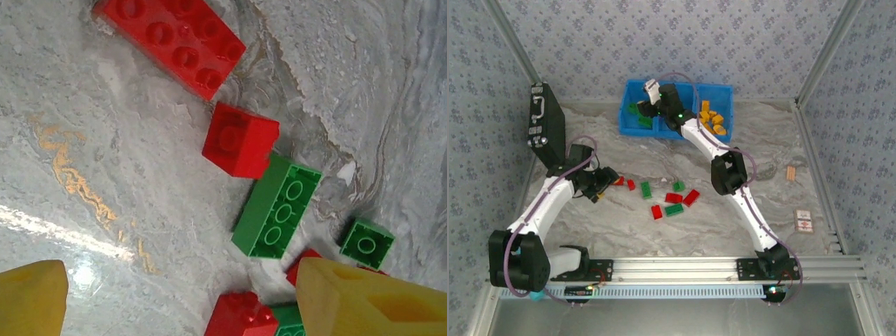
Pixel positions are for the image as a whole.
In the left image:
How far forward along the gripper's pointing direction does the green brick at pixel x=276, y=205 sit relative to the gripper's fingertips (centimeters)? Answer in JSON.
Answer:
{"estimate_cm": 10.7}
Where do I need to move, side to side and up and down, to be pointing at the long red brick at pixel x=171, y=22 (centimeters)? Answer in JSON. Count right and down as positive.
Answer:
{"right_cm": -0.4, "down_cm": -5.8}
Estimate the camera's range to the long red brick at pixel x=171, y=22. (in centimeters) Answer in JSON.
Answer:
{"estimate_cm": 14.2}
